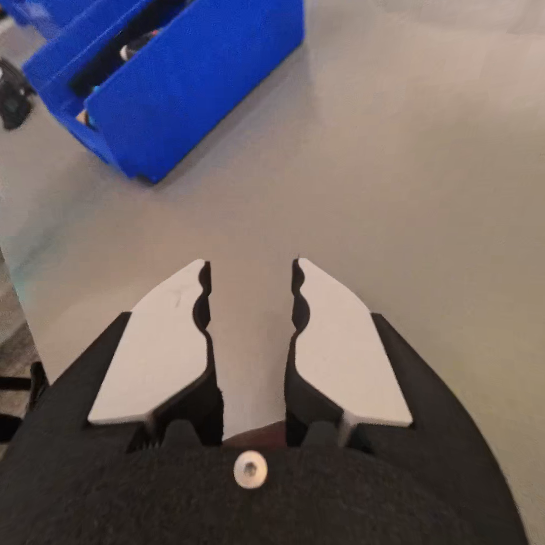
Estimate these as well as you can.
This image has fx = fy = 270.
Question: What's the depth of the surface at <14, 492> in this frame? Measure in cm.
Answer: Estimated at 4.4 centimetres.

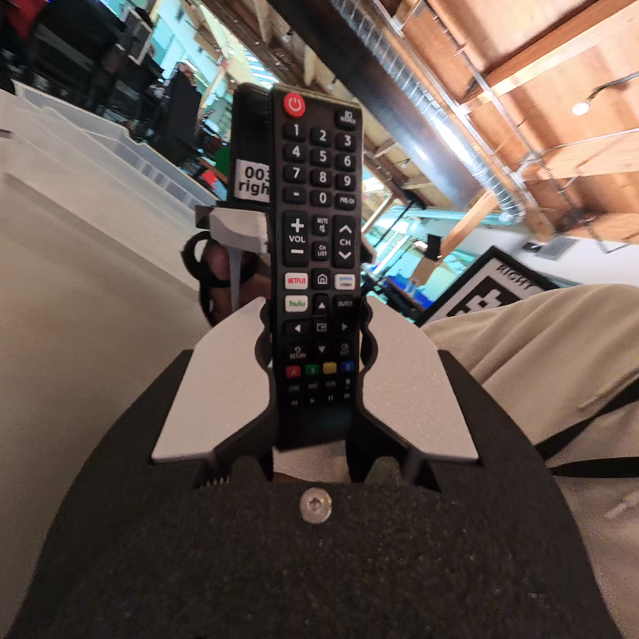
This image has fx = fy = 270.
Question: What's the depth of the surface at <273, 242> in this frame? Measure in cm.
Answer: Estimated at 11.7 centimetres.

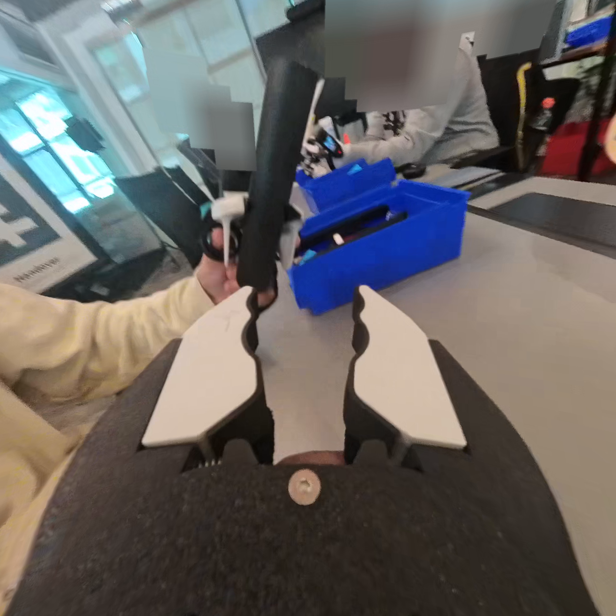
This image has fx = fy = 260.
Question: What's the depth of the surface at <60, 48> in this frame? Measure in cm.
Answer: Estimated at 338.2 centimetres.

